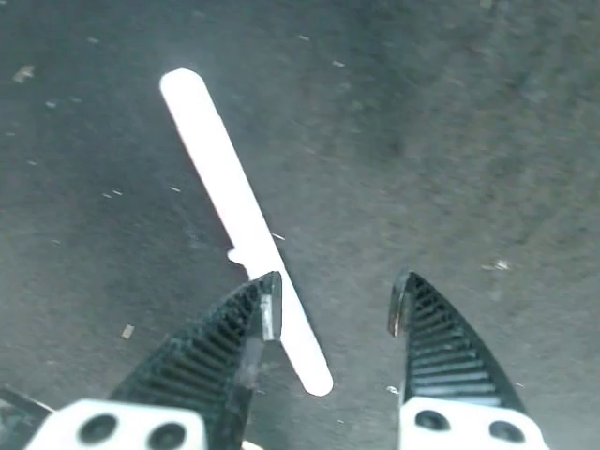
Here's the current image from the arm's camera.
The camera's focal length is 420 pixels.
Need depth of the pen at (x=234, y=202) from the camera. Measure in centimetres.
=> 16.7
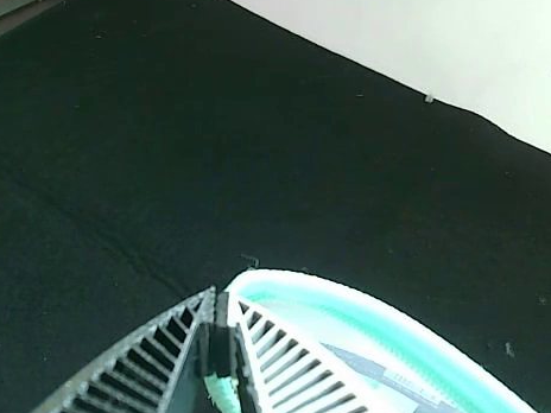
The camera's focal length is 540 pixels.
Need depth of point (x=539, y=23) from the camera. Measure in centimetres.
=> 48.3
